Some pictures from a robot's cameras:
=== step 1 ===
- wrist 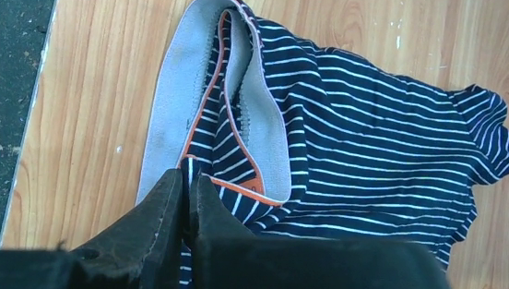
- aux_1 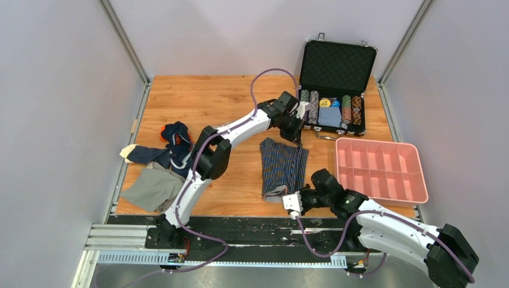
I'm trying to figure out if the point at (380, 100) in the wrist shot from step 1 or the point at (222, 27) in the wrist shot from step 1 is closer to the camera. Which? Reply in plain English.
Of the point at (380, 100) in the wrist shot from step 1 and the point at (222, 27) in the wrist shot from step 1, the lower depth value goes to the point at (222, 27) in the wrist shot from step 1.
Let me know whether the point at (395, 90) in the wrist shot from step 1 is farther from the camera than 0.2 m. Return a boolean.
true
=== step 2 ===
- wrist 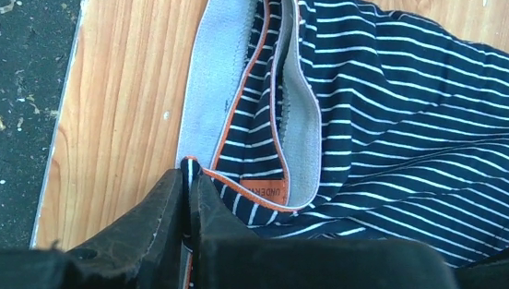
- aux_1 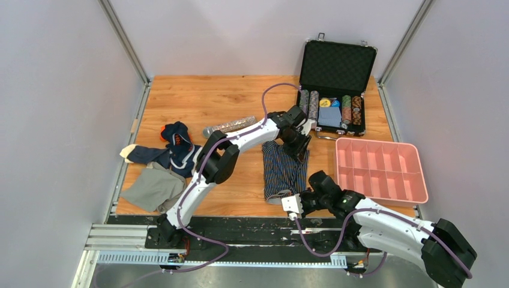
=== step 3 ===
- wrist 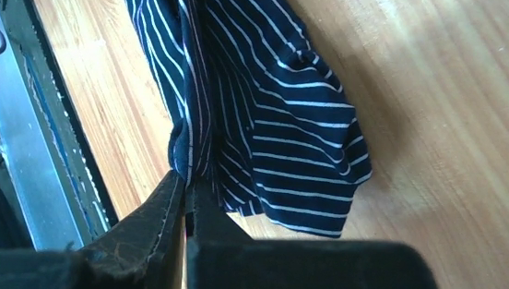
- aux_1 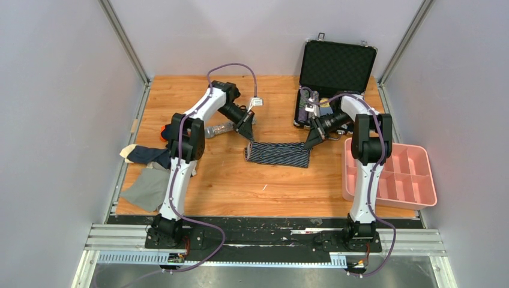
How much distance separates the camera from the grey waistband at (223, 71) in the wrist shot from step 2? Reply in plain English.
The grey waistband at (223, 71) in the wrist shot from step 2 sits 0.163 m from the camera.
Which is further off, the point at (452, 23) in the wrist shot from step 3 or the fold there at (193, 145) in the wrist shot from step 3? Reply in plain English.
Out of the point at (452, 23) in the wrist shot from step 3 and the fold there at (193, 145) in the wrist shot from step 3, the one further from the camera is the fold there at (193, 145) in the wrist shot from step 3.
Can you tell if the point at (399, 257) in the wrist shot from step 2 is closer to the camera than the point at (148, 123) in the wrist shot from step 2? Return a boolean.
true
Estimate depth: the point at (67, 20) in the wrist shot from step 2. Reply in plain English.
The distance from the camera to the point at (67, 20) in the wrist shot from step 2 is 0.150 m.
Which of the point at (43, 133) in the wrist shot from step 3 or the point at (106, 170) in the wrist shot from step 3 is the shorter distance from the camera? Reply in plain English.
Out of the point at (43, 133) in the wrist shot from step 3 and the point at (106, 170) in the wrist shot from step 3, closest to the camera is the point at (106, 170) in the wrist shot from step 3.
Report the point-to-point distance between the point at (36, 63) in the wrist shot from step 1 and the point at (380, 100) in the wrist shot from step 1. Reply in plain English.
Taking depth into account, the point at (36, 63) in the wrist shot from step 1 and the point at (380, 100) in the wrist shot from step 1 are 0.197 m apart.
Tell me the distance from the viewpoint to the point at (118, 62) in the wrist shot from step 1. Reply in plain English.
The point at (118, 62) in the wrist shot from step 1 appears at a camera distance of 0.171 m.
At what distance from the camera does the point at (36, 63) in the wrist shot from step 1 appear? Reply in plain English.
The distance between the lens and the point at (36, 63) in the wrist shot from step 1 is 0.168 m.
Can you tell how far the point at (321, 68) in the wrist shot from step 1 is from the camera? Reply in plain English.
The camera is separated from the point at (321, 68) in the wrist shot from step 1 by 0.227 m.
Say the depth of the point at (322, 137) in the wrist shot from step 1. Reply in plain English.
The distance from the camera to the point at (322, 137) in the wrist shot from step 1 is 0.230 m.
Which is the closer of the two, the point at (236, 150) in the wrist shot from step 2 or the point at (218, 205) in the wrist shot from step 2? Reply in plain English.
Depth-wise, of the point at (236, 150) in the wrist shot from step 2 and the point at (218, 205) in the wrist shot from step 2, the nearer is the point at (218, 205) in the wrist shot from step 2.
